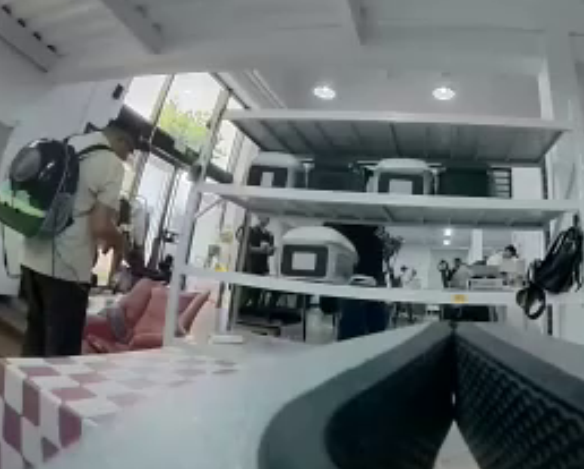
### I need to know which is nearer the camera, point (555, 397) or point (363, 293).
Point (555, 397).

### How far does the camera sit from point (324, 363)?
9.1 cm.

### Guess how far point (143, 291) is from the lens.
218.0 cm.

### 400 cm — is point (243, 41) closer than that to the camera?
Yes.

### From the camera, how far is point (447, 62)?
152.3 cm.

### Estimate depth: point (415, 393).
9.0 cm.

